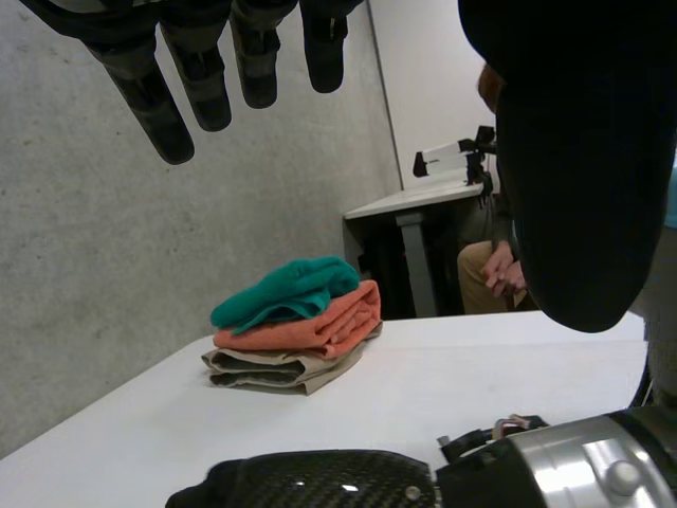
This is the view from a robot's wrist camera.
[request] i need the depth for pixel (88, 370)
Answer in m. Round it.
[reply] 0.71
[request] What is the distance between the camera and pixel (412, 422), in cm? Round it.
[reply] 45
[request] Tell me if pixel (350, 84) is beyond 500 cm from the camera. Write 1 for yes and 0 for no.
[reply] 0
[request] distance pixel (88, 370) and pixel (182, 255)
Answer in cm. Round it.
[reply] 32
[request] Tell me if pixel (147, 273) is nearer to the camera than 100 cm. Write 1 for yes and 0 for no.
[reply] 1
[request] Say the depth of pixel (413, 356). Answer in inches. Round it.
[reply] 24
